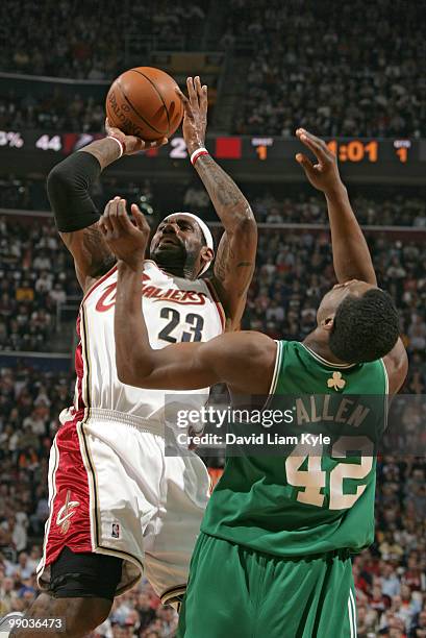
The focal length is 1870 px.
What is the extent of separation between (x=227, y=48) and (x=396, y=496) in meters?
20.6

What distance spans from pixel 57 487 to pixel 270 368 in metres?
2.05

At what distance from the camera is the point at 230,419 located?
596 centimetres

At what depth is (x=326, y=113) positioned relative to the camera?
40125mm

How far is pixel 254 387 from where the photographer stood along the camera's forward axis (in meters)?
5.52

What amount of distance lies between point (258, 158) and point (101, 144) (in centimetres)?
2929

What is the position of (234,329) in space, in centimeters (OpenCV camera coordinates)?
(10, 5, 866)

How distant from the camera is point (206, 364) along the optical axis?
18.1 feet

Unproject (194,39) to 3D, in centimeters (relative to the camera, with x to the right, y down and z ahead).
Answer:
(-45, -677, 4522)

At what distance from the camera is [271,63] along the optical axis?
43687 millimetres

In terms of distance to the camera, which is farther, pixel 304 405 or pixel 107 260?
pixel 107 260

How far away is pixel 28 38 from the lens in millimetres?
44344

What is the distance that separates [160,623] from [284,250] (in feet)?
67.7

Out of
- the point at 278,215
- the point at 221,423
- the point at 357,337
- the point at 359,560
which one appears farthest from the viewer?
the point at 278,215

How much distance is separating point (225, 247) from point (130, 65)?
36.5 meters

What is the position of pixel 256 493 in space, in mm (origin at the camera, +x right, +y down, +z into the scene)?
(131, 524, 5609)

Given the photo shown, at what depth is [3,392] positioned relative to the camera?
102 feet

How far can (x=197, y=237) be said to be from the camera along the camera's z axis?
8836 millimetres

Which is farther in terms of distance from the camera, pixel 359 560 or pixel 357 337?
pixel 359 560

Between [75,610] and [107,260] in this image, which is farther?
[107,260]

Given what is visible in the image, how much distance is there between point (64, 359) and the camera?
112 ft

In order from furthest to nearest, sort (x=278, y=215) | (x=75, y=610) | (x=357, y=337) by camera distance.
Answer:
1. (x=278, y=215)
2. (x=75, y=610)
3. (x=357, y=337)

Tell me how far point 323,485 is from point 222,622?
52 centimetres
